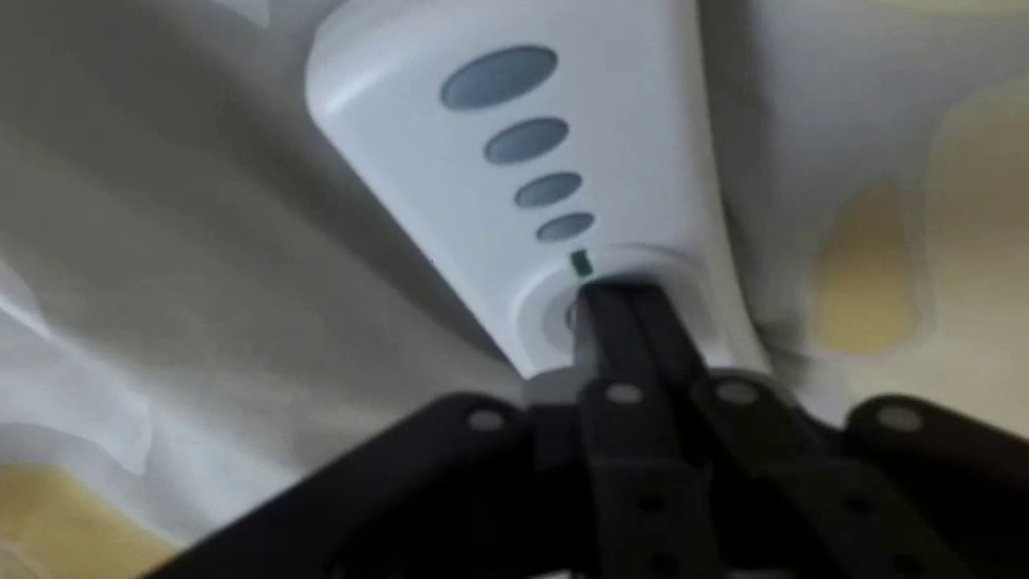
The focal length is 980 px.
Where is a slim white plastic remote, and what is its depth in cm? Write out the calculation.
Pixel: (505, 78)
Edges: (370, 187), (709, 125)
Size in the image = sqrt((709 - 370)^2 + (187 - 125)^2) = 345 px
True size ≈ 5.1 cm
Distance = focal length * true size / size in the image = 980 * 5.1 / 345 = 14.5 cm
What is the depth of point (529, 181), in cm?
14.8
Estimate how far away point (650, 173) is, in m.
0.148
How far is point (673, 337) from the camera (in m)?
0.146
